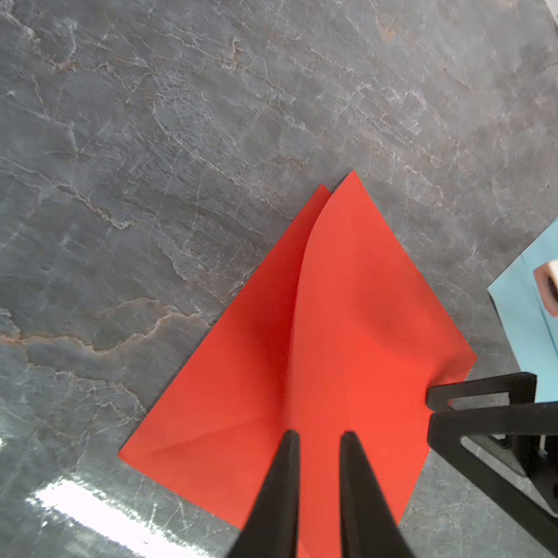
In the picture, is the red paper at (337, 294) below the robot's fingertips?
no
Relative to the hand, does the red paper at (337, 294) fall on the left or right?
right
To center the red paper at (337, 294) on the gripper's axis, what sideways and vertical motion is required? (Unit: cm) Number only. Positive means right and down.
[1.6, 2.9]
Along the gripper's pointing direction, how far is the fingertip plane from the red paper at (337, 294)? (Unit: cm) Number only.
13.1
